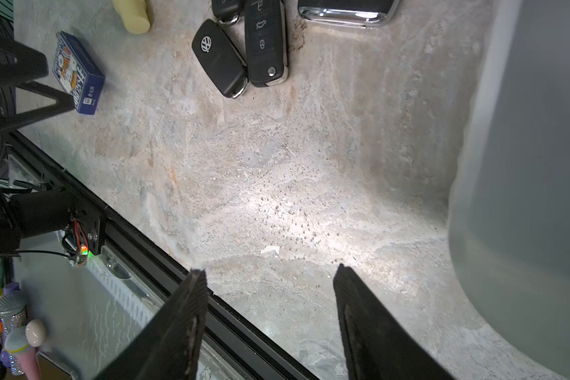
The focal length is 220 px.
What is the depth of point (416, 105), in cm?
15.2
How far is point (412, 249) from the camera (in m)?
0.157
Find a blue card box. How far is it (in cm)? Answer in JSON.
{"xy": [77, 71], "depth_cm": 30.8}
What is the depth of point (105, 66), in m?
0.308
